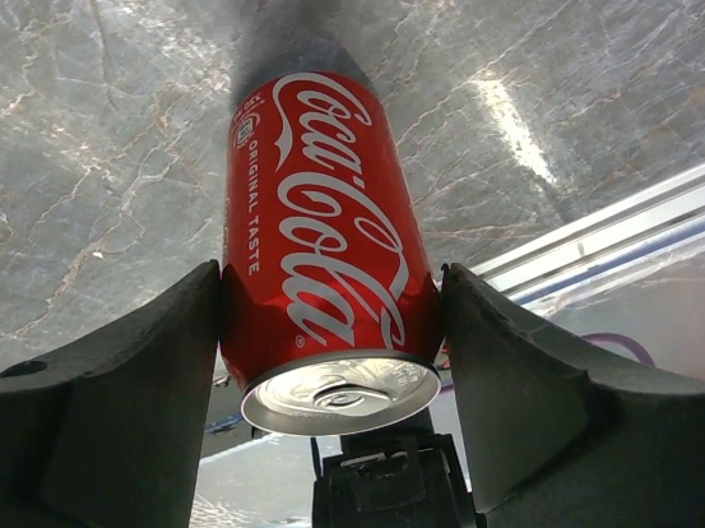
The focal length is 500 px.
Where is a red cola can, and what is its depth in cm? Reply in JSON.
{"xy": [332, 337], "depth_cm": 11.2}
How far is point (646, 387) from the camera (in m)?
0.06
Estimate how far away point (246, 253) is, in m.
0.13
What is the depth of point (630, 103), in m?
0.22
